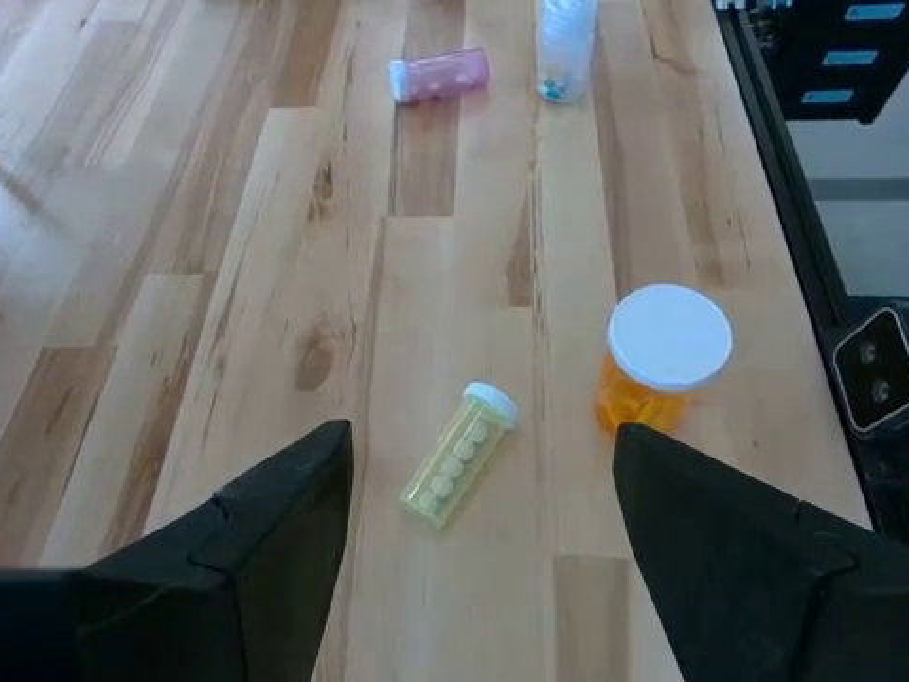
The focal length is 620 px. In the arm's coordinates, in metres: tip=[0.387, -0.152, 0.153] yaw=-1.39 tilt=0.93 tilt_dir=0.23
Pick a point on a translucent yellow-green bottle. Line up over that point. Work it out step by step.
Translucent yellow-green bottle: at (487, 413)
Where the gripper would land: (494, 616)
Offset right in the picture ~ 0.001 m
Offset up in the picture ~ 0.089 m
Picture right, in the arm's axes = (cos(yaw), sin(yaw)) = (cos(-1.39), sin(-1.39)) = (0.180, -0.984)
Picture up, in the arm's axes = (-sin(yaw), cos(yaw)) = (0.984, 0.180)
Move = offset right * picture right + offset up * picture up = 0.001 * (0.180, -0.984) + 0.089 * (0.984, 0.180) = (0.088, 0.015) m
Target = tip + move = (0.387, -0.152) + (0.088, 0.015) = (0.475, -0.137) m
Distance to move = sqrt(0.088**2 + 0.015**2) = 0.089 m
Lined up before the move (within 0.02 m)? 0.089 >= 0.02, so no
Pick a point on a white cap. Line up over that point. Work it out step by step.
White cap: at (669, 328)
Where the gripper would land: (494, 616)
Offset right in the picture ~ 0.071 m
Offset up in the picture ~ 0.091 m
Picture right, in the arm's axes = (cos(yaw), sin(yaw)) = (cos(-1.39), sin(-1.39)) = (0.180, -0.984)
Picture up, in the arm's axes = (-sin(yaw), cos(yaw)) = (0.984, 0.180)
Move = offset right * picture right + offset up * picture up = 0.071 * (0.180, -0.984) + 0.091 * (0.984, 0.180) = (0.102, -0.053) m
Target = tip + move = (0.387, -0.152) + (0.102, -0.053) = (0.489, -0.205) m
Distance to move = sqrt(0.102**2 + (-0.053)**2) = 0.115 m
Lined up before the move (within 0.02 m)? 0.115 >= 0.02, so no
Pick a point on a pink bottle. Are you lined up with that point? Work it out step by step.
Pink bottle: at (438, 76)
Where the gripper would land: (494, 616)
Offset right in the picture ~ -0.021 m
Offset up in the picture ~ 0.326 m
Picture right, in the arm's axes = (cos(yaw), sin(yaw)) = (cos(-1.39), sin(-1.39)) = (0.180, -0.984)
Picture up, in the arm's axes = (-sin(yaw), cos(yaw)) = (0.984, 0.180)
Move = offset right * picture right + offset up * picture up = -0.021 * (0.180, -0.984) + 0.326 * (0.984, 0.180) = (0.317, 0.079) m
Target = tip + move = (0.387, -0.152) + (0.317, 0.079) = (0.704, -0.073) m
Distance to move = sqrt(0.317**2 + 0.079**2) = 0.327 m
Lined up (within 0.02 m)? 0.327 >= 0.02, so no
